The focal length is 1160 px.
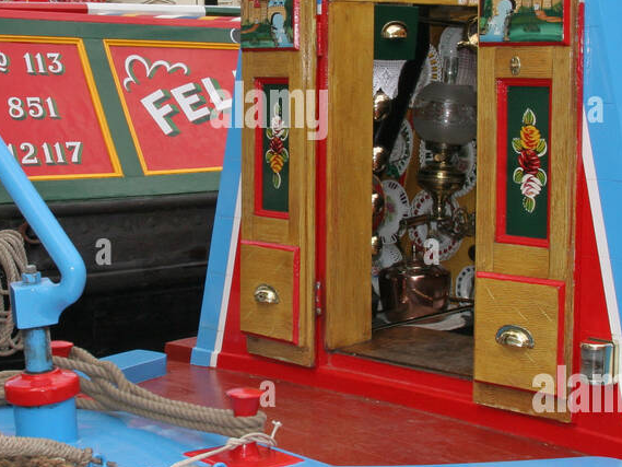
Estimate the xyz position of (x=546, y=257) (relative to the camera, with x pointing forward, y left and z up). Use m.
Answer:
(3.46, -0.69, -0.07)

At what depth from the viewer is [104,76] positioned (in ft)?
24.9

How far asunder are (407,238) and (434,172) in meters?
0.35

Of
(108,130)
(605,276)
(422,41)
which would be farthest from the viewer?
(108,130)

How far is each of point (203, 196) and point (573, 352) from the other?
14.6 feet

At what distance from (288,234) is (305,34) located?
701 mm

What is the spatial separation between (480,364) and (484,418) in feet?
0.62

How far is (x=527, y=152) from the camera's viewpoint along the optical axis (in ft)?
11.5

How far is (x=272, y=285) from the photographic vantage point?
416 centimetres

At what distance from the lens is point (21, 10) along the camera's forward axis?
7.35 m

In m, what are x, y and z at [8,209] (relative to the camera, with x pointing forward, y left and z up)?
(6.84, 1.80, 0.14)

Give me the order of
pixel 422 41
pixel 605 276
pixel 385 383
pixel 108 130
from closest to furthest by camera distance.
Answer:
pixel 605 276 → pixel 385 383 → pixel 422 41 → pixel 108 130

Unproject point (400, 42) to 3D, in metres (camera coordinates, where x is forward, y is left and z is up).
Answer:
(4.73, -0.37, 0.78)

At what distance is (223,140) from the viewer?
817 cm

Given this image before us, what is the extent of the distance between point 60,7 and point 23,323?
16.9 ft

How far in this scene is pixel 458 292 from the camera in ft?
16.2

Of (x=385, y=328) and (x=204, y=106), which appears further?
(x=204, y=106)

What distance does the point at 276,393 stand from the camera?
162 inches

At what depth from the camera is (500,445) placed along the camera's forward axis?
354 centimetres

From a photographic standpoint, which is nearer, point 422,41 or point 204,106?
point 422,41

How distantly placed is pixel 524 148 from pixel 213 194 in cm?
433

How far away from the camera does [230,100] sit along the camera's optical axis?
8.30m
